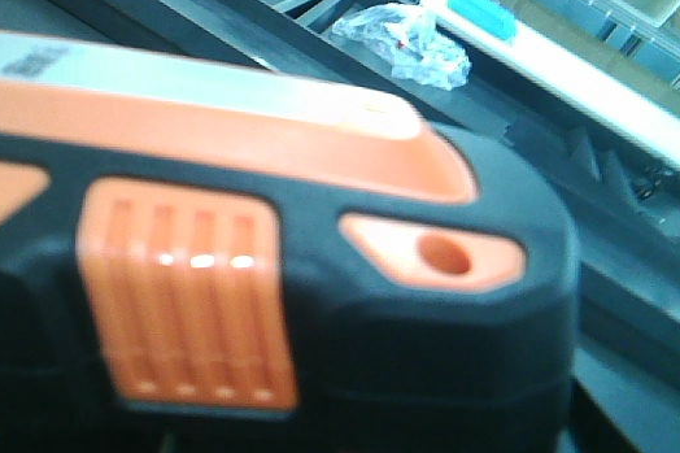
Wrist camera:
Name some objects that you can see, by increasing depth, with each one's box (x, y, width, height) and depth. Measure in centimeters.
orange object: [77, 178, 220, 232], 6.1 cm
orange object: [340, 214, 187, 78], 6.4 cm

